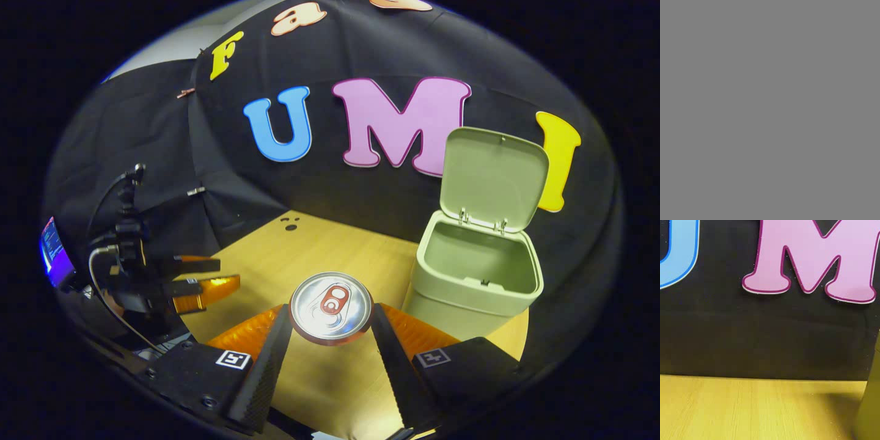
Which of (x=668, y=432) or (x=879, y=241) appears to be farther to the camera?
(x=879, y=241)

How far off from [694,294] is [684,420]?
349mm

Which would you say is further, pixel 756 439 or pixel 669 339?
pixel 669 339

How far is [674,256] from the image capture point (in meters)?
0.45

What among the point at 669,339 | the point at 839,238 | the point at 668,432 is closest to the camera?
the point at 668,432

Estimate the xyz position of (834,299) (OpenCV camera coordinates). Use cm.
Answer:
(16.5, -9.4, 55.1)

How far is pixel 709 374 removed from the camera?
2.050 feet

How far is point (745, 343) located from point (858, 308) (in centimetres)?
32.8

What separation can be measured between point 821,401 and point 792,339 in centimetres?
21.3

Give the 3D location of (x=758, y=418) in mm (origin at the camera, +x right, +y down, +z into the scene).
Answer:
(-27, 240, 490)

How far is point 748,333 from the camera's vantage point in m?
0.58

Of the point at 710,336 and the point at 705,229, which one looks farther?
the point at 710,336

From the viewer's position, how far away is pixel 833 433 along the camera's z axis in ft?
1.47

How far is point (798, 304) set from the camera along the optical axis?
553mm

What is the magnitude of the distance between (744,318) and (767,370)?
19.5 centimetres

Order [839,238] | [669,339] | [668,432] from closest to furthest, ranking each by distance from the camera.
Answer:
[668,432] < [839,238] < [669,339]

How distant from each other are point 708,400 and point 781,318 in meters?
0.32

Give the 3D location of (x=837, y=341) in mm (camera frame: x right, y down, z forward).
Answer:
(196, 34, 615)

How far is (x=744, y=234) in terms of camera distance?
458mm

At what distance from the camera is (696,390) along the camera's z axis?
59.2 centimetres

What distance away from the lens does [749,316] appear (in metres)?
0.56

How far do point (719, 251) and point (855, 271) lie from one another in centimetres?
32.8

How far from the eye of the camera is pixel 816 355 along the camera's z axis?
62.8 centimetres
